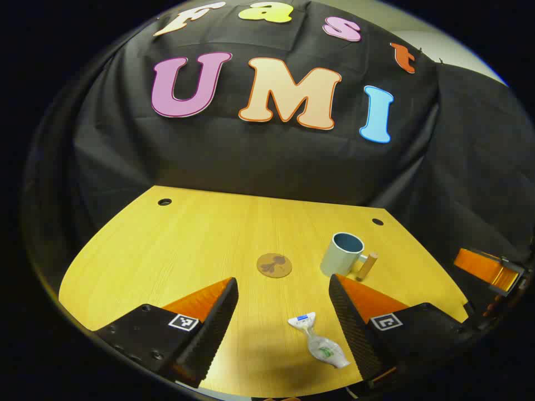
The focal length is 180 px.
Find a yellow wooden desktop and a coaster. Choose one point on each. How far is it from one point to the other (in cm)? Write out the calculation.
Yellow wooden desktop: at (179, 245), depth ≈ 37.0 cm
Coaster: at (274, 265), depth ≈ 38.9 cm
Offset across the image ≈ 23.7 cm
Depth offset = 38.9 − 37.0 = 1.9 cm
Straight-line distance = √(offset across the image² + depth offset²) = √(23.7² + 1.9²) = 23.8 cm
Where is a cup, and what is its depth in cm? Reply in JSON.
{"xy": [341, 254], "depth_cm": 33.4}
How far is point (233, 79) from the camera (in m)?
0.429
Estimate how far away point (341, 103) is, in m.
0.533
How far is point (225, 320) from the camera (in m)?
0.092
